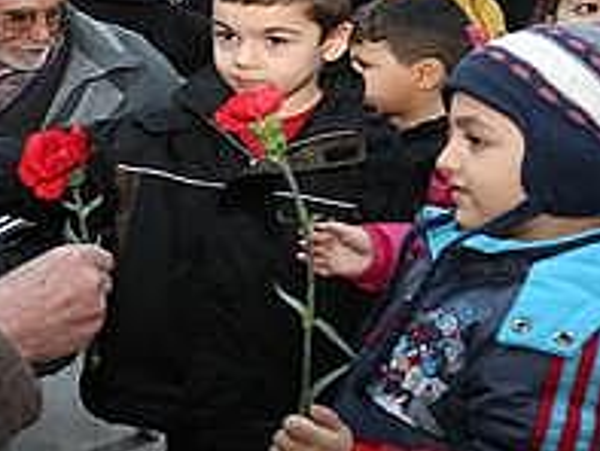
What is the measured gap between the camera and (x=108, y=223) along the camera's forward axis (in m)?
2.19

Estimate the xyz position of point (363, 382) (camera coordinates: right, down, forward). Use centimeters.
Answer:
(8, 20, 152)

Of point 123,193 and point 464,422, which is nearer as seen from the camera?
point 464,422

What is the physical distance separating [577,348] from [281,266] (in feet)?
2.43

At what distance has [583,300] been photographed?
1302 mm

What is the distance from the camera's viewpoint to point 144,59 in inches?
104

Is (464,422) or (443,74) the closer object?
(464,422)

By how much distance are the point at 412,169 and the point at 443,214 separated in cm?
43

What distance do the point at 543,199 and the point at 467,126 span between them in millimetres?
126

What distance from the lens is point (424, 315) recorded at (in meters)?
1.45

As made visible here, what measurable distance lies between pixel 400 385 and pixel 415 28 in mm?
859

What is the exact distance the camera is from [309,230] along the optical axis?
1546 mm

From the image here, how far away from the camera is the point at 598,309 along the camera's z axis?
51.0 inches

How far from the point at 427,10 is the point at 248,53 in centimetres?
37

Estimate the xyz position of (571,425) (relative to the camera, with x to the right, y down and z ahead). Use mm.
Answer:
(275, 208, 1290)

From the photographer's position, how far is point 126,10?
3575mm

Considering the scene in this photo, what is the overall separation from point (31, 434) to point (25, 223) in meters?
0.76

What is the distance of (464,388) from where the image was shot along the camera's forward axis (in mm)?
1364

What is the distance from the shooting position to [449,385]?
55.4 inches

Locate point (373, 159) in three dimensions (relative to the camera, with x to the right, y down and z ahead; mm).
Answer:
(113, -106, 1985)
